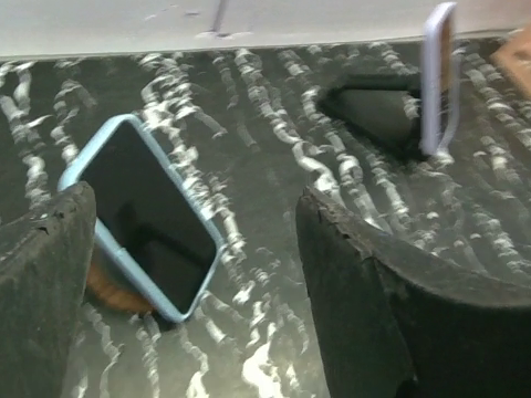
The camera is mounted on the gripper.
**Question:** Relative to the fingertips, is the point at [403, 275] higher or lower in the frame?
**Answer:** The point at [403, 275] is lower in the frame.

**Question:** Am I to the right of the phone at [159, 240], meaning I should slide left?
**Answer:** yes

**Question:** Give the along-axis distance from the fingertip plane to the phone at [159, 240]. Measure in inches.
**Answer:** 3.1 in along the approach axis.

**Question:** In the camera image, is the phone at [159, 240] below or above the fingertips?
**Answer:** In the camera image, the phone at [159, 240] is below the fingertips.

